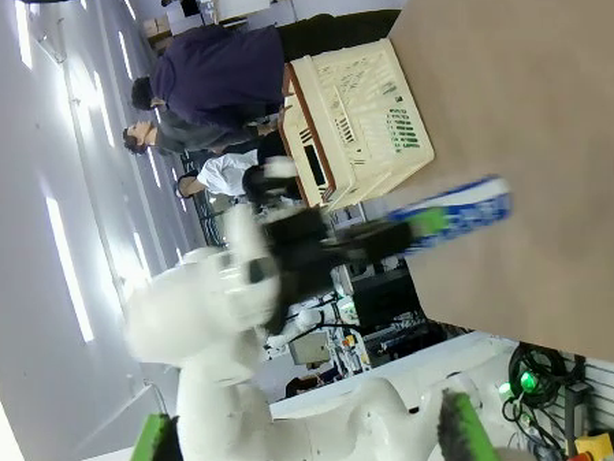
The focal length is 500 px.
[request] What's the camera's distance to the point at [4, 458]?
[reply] 1.82 metres
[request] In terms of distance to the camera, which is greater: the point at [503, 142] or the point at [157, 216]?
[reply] the point at [157, 216]
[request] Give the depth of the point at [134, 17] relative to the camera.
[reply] 6.32 metres
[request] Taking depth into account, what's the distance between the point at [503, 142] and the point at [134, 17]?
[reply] 6.96 metres
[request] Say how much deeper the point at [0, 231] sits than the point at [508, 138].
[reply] 1.73 metres
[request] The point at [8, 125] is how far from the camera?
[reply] 2.73 metres
